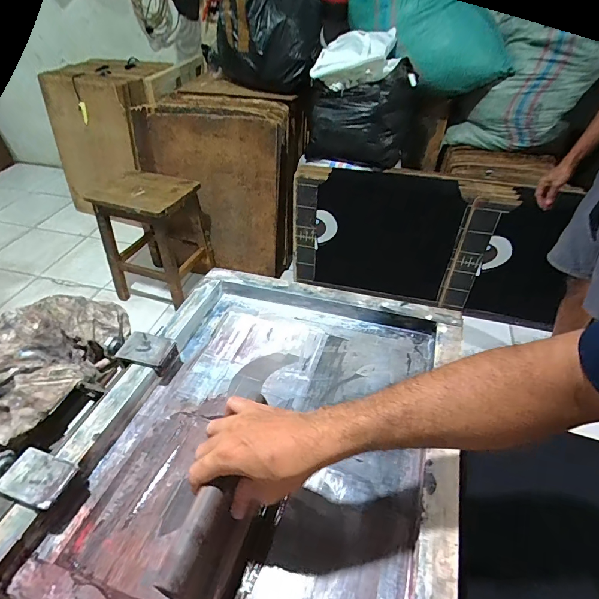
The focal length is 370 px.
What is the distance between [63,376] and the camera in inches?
21.38

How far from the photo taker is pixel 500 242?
1.502 m

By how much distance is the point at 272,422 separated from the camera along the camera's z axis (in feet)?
1.142

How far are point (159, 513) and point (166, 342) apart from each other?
0.238 m

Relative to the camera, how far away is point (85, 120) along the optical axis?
2.133 m

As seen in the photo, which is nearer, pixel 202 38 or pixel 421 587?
pixel 421 587

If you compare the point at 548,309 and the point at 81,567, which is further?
the point at 548,309

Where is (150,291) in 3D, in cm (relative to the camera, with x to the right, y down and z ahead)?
(-77.9, -4.2, 191.6)

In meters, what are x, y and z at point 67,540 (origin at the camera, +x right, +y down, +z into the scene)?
(-0.262, 0.273, 0.416)

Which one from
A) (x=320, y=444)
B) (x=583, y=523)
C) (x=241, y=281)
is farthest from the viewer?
(x=241, y=281)

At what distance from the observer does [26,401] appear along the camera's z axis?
0.528 m

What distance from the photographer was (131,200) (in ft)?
4.815

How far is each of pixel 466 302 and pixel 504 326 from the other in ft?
0.679

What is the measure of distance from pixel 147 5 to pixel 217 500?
2627 millimetres

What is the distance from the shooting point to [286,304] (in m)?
0.689

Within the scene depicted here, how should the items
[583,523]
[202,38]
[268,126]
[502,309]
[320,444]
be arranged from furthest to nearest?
[202,38] > [502,309] > [268,126] > [583,523] > [320,444]

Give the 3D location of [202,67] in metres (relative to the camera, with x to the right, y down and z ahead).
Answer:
(-0.537, -1.280, 2.026)

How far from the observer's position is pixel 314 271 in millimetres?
1854

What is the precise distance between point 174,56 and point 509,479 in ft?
8.269

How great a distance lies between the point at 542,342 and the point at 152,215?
4.656 feet

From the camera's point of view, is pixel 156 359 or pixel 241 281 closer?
pixel 156 359

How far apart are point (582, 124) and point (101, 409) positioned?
2.195 m

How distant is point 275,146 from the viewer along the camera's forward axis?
1.576 meters
